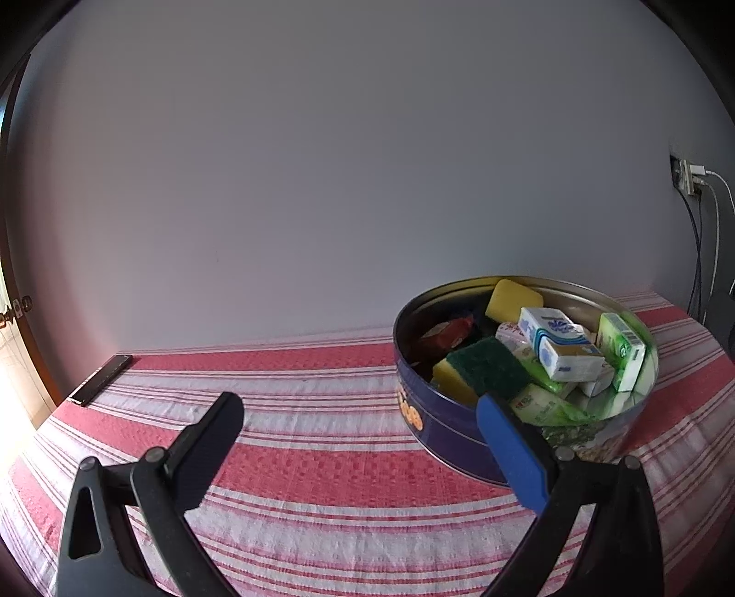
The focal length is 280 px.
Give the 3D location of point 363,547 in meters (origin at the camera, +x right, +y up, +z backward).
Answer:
(0.001, -0.151, -0.135)

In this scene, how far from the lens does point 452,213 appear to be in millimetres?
353

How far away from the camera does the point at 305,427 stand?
250 millimetres

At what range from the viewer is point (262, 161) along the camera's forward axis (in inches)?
13.20

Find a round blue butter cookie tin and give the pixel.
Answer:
(441, 436)

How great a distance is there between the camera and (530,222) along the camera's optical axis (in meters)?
0.345

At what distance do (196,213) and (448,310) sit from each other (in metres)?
0.396

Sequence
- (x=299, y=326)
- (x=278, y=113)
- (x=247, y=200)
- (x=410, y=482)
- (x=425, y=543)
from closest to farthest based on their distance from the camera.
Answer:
(x=425, y=543) → (x=410, y=482) → (x=278, y=113) → (x=247, y=200) → (x=299, y=326)

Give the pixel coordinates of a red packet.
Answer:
(452, 333)

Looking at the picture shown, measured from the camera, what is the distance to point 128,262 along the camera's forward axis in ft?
1.328

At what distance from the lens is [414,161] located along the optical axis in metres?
0.327

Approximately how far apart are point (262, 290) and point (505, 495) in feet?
1.332

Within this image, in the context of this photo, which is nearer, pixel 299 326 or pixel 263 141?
pixel 263 141

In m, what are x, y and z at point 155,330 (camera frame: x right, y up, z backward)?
(-0.422, -0.036, -0.463)

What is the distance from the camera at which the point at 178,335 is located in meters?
0.462

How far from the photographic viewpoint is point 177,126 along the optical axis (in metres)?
0.300

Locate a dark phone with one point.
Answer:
(101, 380)

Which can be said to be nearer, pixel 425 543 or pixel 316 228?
pixel 425 543

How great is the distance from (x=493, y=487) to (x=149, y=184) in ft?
1.987

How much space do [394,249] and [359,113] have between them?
19.5cm
